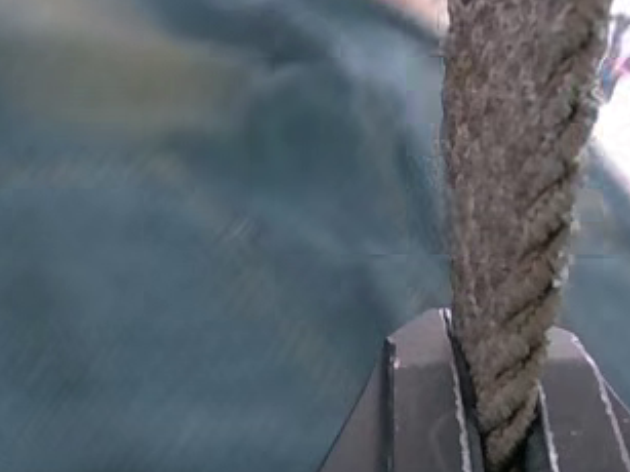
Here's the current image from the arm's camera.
Which has more distance from the camera: point (x=362, y=9) or point (x=376, y=93)? point (x=362, y=9)
How much farther into the scene does point (x=66, y=134) lie than point (x=409, y=427)? 207mm
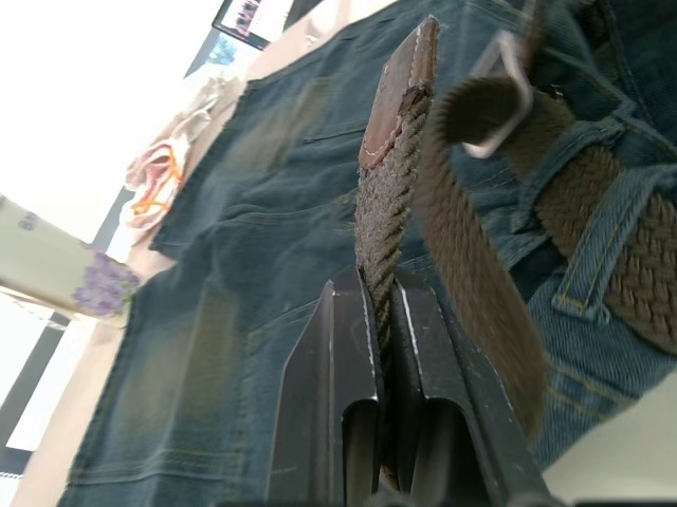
Which has more distance from the camera: point (x=325, y=153) or point (x=518, y=226)? point (x=325, y=153)
How much farther into the scene does point (x=17, y=250) lie than point (x=277, y=350)? 124mm
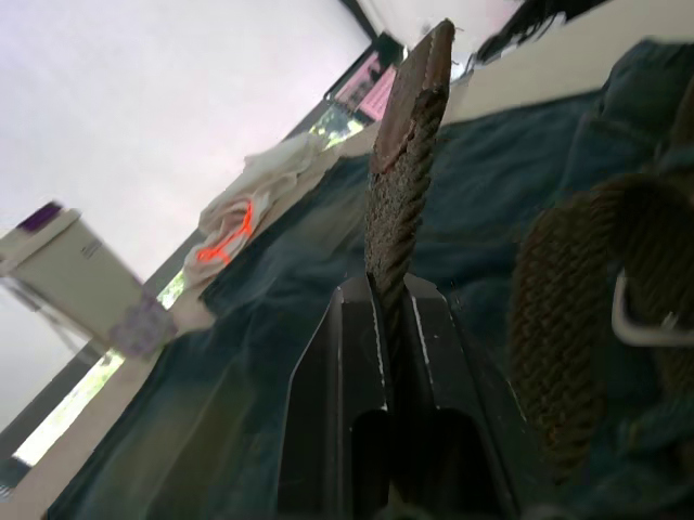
Which has more distance from the camera: point (x=135, y=434) or point (x=125, y=38)? point (x=125, y=38)
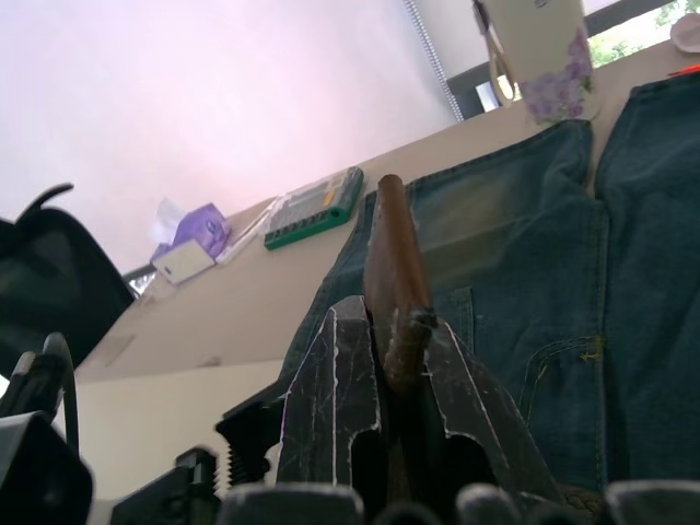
Which has more distance from the camera: point (x=508, y=115) or point (x=586, y=428)? point (x=508, y=115)
